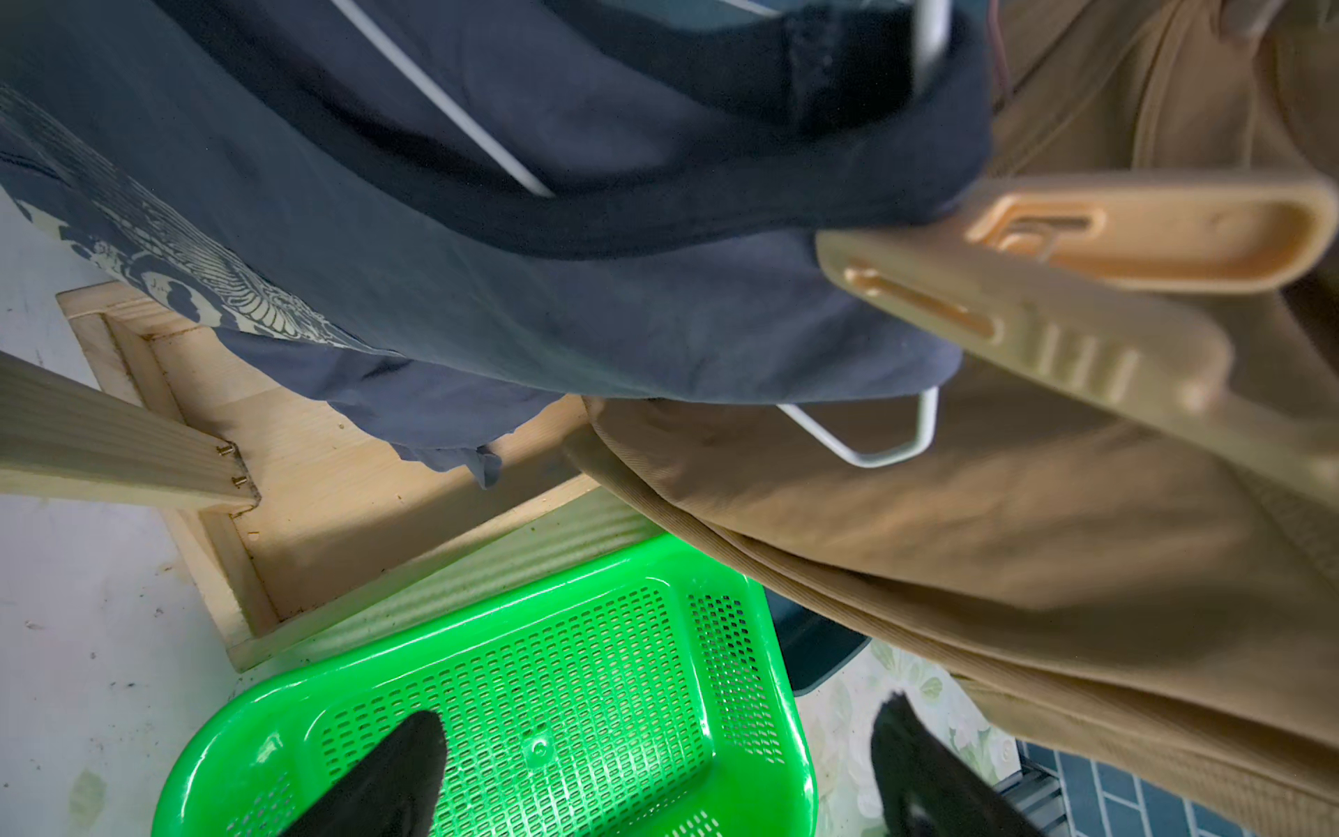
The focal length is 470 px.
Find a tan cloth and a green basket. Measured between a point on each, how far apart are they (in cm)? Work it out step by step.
Tan cloth: at (1067, 556), depth ≈ 15.4 cm
Green basket: at (607, 690), depth ≈ 40.5 cm
Gap in the image plane ≈ 24.0 cm
Depth gap = 40.5 - 15.4 = 25.1 cm
Total distance = √(gap in the image plane² + depth gap²) = √(24.0² + 25.1²) = 34.7 cm
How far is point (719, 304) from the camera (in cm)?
10.7
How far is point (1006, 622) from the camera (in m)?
0.165
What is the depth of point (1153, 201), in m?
0.060
